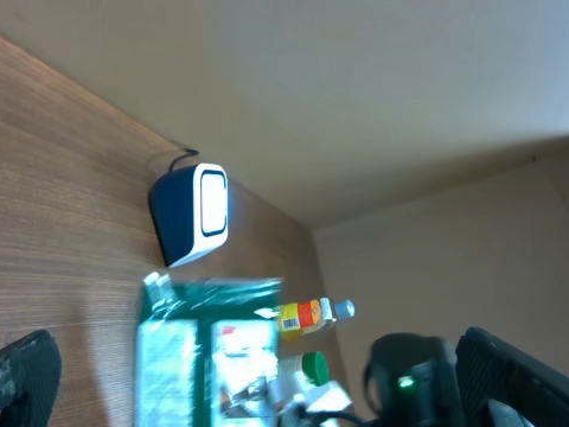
Q1. Need depth of pixel (40, 287) from the camera. Reply in plain English.
A1. The camera is 31.2 cm from pixel (40, 287).

Q2. Need depth of pixel (49, 131) from the camera. Reply in plain English.
A2. The camera is 37.0 cm from pixel (49, 131).

Q3. Need depth of pixel (464, 284) from the camera. Reply in plain English.
A3. The camera is 100.6 cm from pixel (464, 284).

Q4. Need depth of pixel (130, 39) from the camera. Reply in plain English.
A4. The camera is 39.7 cm from pixel (130, 39).

Q5. Need depth of pixel (507, 262) from the camera. Reply in plain English.
A5. The camera is 98.3 cm from pixel (507, 262).

Q6. Need depth of pixel (197, 325) from the camera. Reply in plain English.
A6. The camera is 35.3 cm from pixel (197, 325).

Q7. What's the distance to pixel (344, 325) from the camera position? Reply in plain English.
A7. I'd estimate 108.8 cm.

